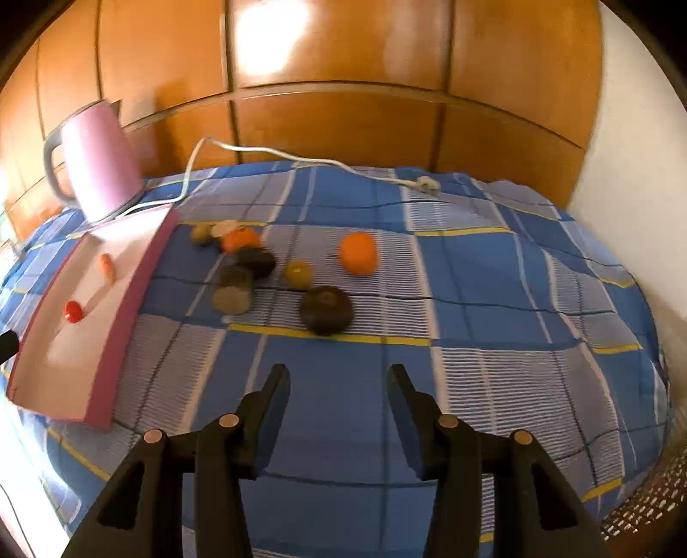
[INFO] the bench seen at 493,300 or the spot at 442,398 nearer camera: The spot at 442,398.
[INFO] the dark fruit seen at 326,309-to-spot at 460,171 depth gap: 25.2 cm.
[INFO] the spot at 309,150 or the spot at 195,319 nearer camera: The spot at 195,319.
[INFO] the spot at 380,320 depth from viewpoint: 21.2 cm.
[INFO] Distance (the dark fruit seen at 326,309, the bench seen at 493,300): 16.7 cm.
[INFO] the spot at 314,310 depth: 19.2 cm.
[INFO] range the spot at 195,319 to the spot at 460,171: 51.8 cm.
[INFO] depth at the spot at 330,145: 43.5 cm.
